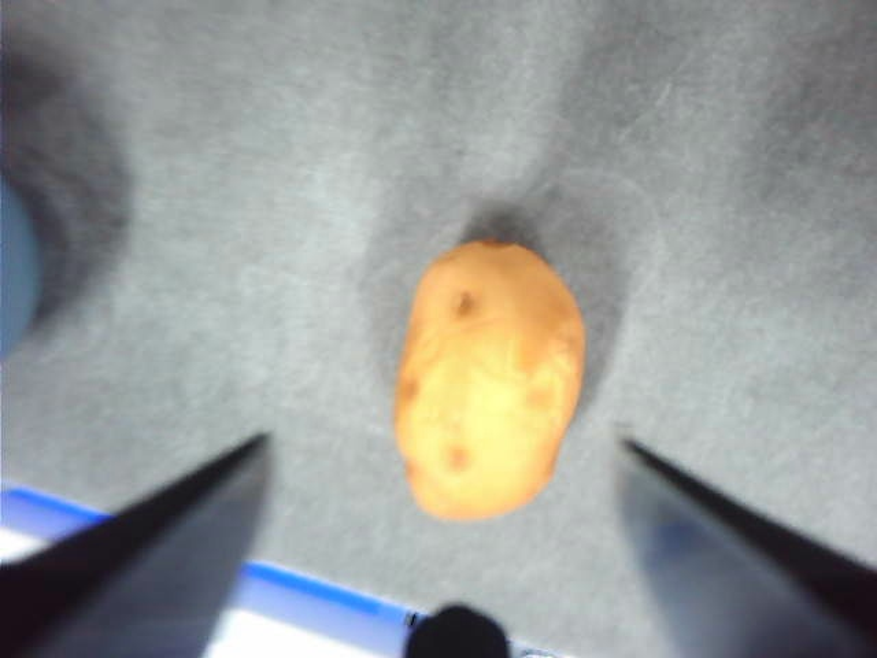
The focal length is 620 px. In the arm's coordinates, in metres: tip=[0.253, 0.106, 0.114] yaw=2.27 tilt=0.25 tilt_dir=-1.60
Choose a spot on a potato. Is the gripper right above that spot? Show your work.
Potato: pixel (491, 369)
Where the gripper would land: (482, 379)
Offset right in the picture ≈ 0.003 m
Offset up in the picture ≈ 0.003 m
Picture right, in the arm's axes = (cos(yaw), sin(yaw)) = (cos(2.27), sin(2.27)) = (-0.644, 0.765)
Picture up, in the arm's axes = (-sin(yaw), cos(yaw)) = (-0.765, -0.644)
Move = offset right · picture right + offset up · picture up = 0.003 · (-0.644, 0.765) + 0.003 · (-0.765, -0.644) = (-0.004, 0.000) m
Target = tip + move = (0.253, 0.106) + (-0.004, 0.000) = (0.249, 0.106) m
Length of the move = √((-0.004)² + 0.000²) = 0.004 m
Lined up (within 0.02 m)? 0.004 < 0.02, so yes
